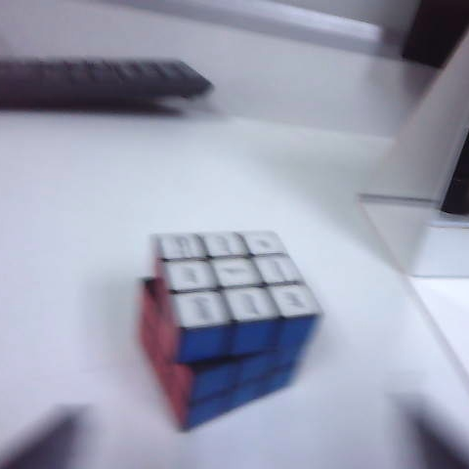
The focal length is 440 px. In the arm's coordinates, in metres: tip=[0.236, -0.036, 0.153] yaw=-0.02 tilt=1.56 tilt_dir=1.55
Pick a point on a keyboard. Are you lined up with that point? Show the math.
Keyboard: pixel (79, 78)
Going straight down, the gripper lands: below the image
Gap right in the image ≈ -0.173 m
Gap up in the image ≈ 0.354 m
Image right, in the arm's axes = (cos(yaw), sin(yaw)) = (cos(-0.02), sin(-0.02)) = (1.000, -0.020)
Image up, in the arm's axes = (-sin(yaw), cos(yaw)) = (0.020, 1.000)
Move = gap right * image right + gap up * image up = -0.173 * (1.000, -0.020) + 0.354 * (0.020, 1.000) = (-0.166, 0.357) m
Goal = tip + move = (0.236, -0.036) + (-0.166, 0.357) = (0.070, 0.321) m
Length of the move = sqrt((-0.166)^2 + 0.357^2) = 0.394 m
Lined up (within 0.02 m)? 0.394 >= 0.02, so no
